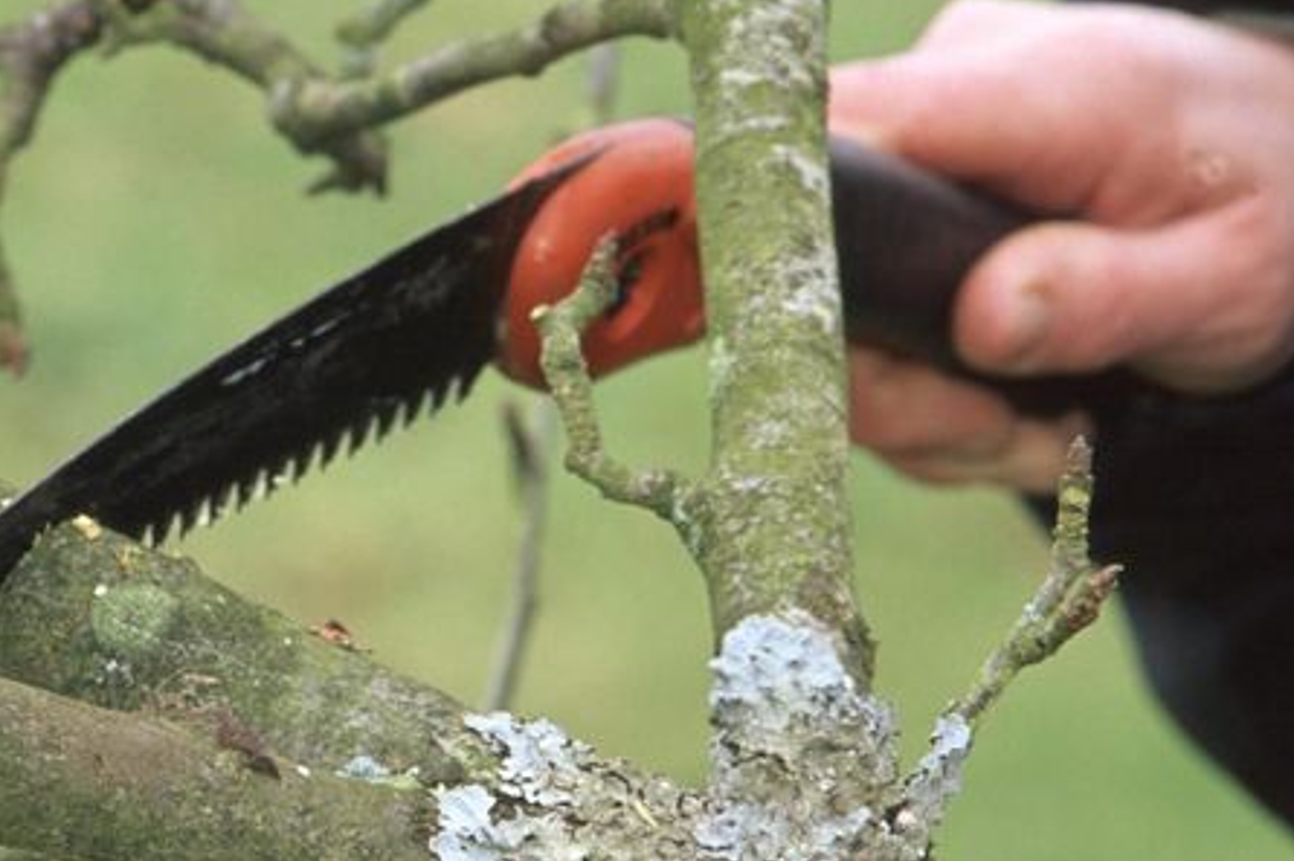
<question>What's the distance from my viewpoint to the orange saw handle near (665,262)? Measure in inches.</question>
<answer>39 inches</answer>
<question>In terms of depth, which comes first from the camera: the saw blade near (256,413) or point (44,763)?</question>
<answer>point (44,763)</answer>
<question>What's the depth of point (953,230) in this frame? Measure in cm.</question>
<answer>112 centimetres</answer>
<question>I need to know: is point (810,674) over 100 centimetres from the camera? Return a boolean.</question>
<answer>false</answer>
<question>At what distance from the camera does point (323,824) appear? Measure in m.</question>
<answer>0.75 metres</answer>
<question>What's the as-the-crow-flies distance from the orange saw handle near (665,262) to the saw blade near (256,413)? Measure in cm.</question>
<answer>13 centimetres</answer>
